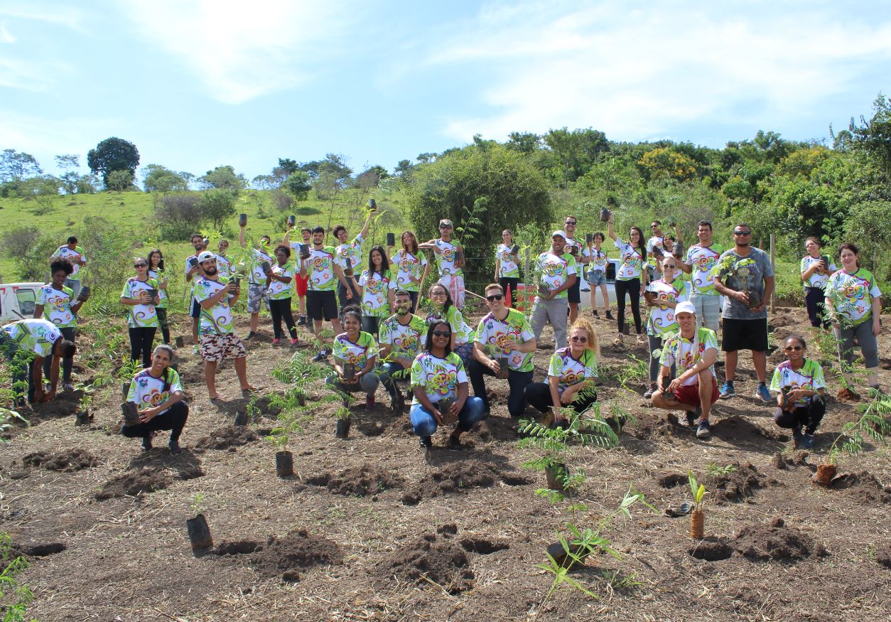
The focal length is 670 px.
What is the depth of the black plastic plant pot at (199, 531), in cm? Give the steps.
Endpoints: (194, 516), (204, 553)
Actual size ≈ 23.2 cm
Size in the image = √((204 - 194)² + (553 - 516)²) = 38 px
Depth = focal length · actual size / size in the image = 670 · 23.2 / 38 = 409.1 cm
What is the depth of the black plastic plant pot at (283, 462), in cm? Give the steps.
Endpoints: (283, 450), (285, 477)
Actual size ≈ 21.6 cm
Size in the image = √((285 - 283)² + (477 - 450)²) = 27 px
Depth = focal length · actual size / size in the image = 670 · 21.6 / 27 = 536.0 cm
